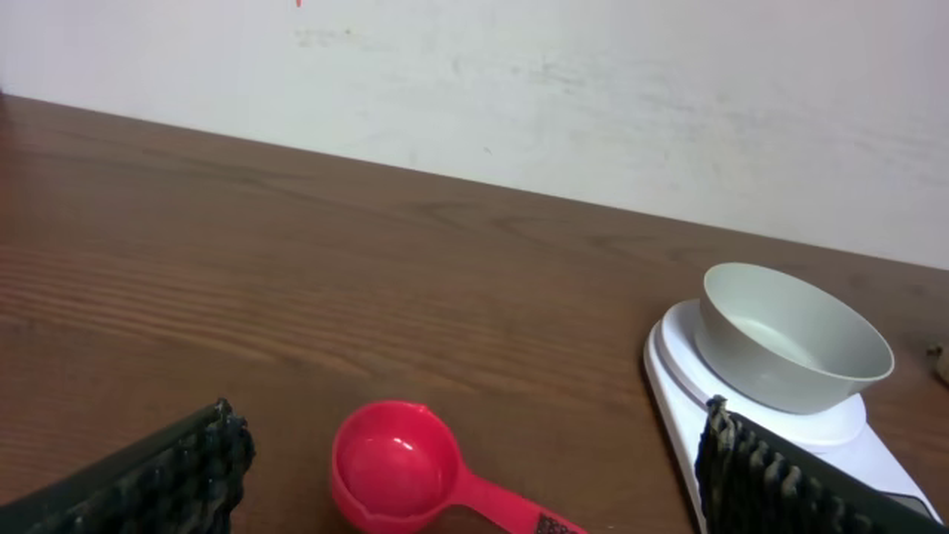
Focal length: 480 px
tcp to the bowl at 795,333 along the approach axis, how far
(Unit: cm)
23.5cm ahead.
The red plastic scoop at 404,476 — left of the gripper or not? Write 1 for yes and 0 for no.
1
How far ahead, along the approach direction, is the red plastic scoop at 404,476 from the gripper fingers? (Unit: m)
It's 0.111m.
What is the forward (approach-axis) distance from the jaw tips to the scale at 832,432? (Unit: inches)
The scale at 832,432 is 6.2in ahead.
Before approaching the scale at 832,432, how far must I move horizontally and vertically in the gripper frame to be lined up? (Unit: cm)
It's 22.8cm right and 15.8cm down in the gripper's frame.
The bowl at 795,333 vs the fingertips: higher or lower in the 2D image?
The bowl at 795,333 is higher in the 2D image.
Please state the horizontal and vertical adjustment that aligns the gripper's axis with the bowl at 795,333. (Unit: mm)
In the gripper's frame, pointing the fingers straight at the bowl at 795,333 calls for a shift of 242mm right and 133mm down.
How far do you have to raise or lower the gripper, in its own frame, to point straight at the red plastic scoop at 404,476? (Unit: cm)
The gripper should go 14.2cm down.
